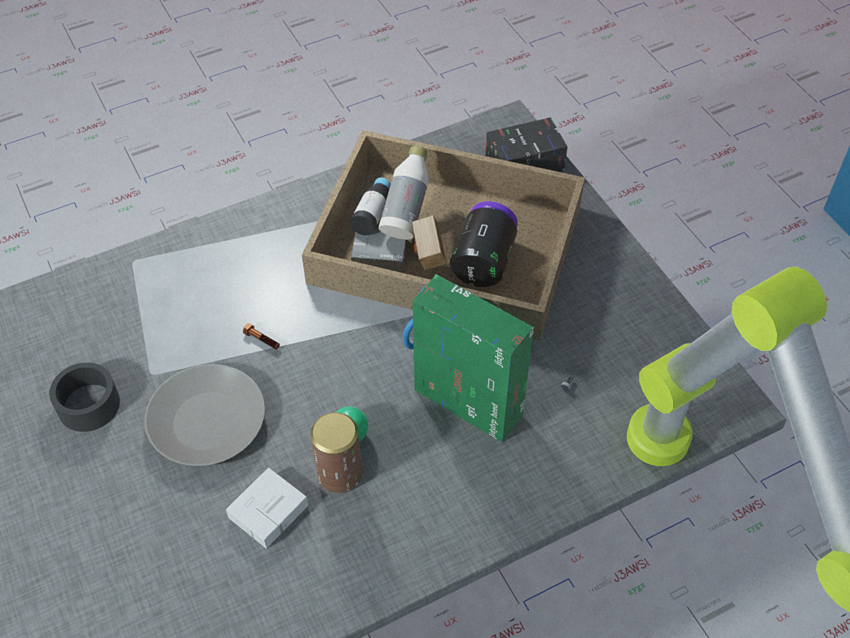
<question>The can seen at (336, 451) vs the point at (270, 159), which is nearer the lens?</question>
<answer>the can seen at (336, 451)</answer>
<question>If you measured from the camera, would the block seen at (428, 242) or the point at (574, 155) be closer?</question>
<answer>the block seen at (428, 242)</answer>
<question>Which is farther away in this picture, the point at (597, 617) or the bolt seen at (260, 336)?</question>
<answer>the point at (597, 617)</answer>
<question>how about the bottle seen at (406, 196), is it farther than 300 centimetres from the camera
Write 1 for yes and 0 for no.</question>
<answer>0</answer>
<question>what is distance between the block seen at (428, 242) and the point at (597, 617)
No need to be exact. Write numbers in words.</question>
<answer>eighty-nine centimetres</answer>
